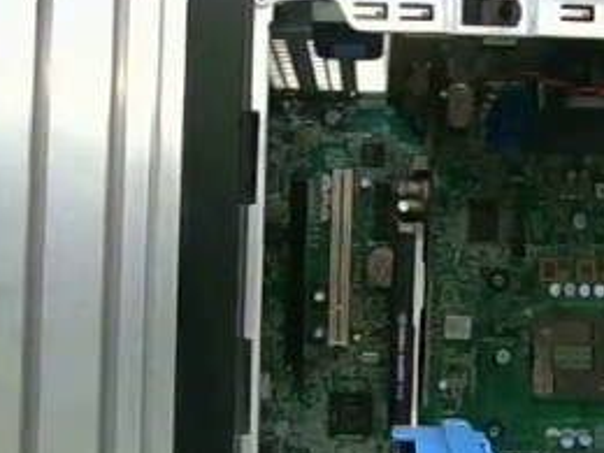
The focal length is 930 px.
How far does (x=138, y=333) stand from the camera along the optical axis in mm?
482

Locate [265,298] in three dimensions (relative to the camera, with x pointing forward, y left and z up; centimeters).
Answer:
(45.7, 1.7, -3.6)

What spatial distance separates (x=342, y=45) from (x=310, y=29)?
0.014m

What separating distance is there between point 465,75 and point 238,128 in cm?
13.7

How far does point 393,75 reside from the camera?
41.8cm

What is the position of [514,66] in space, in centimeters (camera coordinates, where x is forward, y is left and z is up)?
(34.8, -8.1, 6.1)

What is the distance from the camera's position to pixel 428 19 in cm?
30.5

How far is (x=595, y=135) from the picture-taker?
14.32 inches

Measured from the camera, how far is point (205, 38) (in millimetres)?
310

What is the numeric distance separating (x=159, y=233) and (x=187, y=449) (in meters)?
0.203

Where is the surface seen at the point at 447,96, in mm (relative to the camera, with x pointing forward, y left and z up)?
(436, -69, 61)

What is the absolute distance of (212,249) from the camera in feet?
0.998

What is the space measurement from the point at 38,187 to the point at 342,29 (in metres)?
0.234

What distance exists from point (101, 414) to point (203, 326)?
0.668 ft

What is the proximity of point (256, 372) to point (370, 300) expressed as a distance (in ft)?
0.512

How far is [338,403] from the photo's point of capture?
0.449 m

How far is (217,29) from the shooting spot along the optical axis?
12.23 inches

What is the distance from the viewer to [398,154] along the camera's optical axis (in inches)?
18.05
